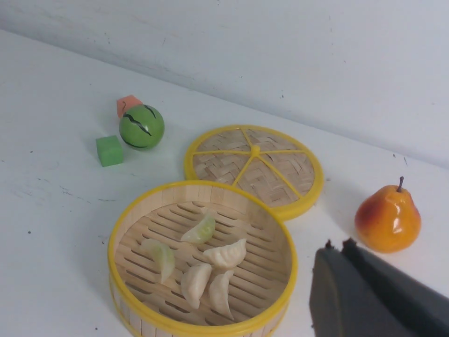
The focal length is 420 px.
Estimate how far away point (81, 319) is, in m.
0.497
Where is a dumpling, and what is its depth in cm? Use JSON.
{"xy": [194, 279], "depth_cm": 48.0}
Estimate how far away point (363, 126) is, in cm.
76.4
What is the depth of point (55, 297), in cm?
51.6
